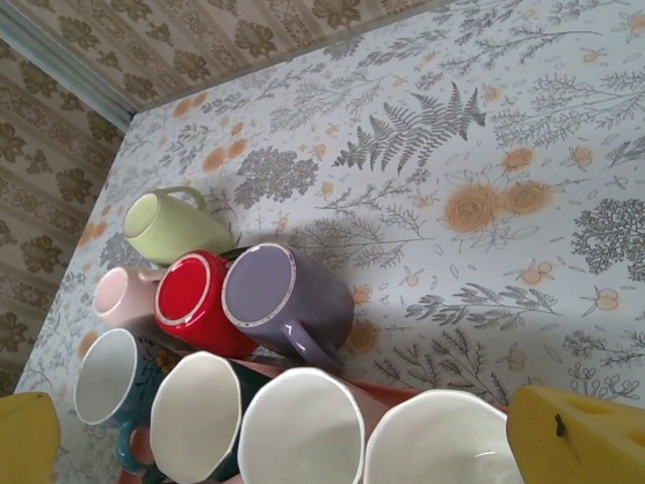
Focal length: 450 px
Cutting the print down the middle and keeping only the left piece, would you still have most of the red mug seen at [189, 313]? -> Yes
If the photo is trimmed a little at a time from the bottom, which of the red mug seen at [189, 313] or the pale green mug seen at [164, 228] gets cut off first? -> The red mug
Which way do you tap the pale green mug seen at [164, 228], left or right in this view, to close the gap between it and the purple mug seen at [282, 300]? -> Right
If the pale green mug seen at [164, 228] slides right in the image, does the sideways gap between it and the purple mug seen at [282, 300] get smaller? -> Yes
